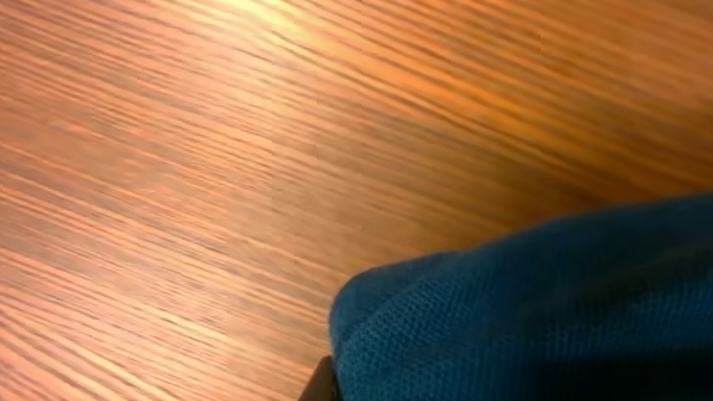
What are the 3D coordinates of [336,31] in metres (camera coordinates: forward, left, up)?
(0.134, 0.006, 0.049)

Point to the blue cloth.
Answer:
[586, 344]

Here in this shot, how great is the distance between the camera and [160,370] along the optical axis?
15.8 cm

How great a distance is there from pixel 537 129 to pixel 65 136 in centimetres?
15.0

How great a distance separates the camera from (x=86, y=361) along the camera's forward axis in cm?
16.2

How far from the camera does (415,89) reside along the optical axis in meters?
0.132

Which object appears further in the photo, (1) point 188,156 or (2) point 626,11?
(1) point 188,156

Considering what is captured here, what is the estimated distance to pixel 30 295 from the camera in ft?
0.533

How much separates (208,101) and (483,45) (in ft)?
0.275

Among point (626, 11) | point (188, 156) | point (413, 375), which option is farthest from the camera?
point (188, 156)

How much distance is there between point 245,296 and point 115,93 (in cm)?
7.7

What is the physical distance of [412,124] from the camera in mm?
133

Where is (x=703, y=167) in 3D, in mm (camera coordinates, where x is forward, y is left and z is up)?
(122, -95, 9)

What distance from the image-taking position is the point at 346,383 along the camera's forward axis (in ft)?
0.258

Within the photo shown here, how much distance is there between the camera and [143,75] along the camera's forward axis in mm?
145

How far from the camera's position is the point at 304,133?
139 mm

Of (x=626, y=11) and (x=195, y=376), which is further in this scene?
(x=195, y=376)

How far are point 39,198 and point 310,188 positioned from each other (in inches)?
3.79
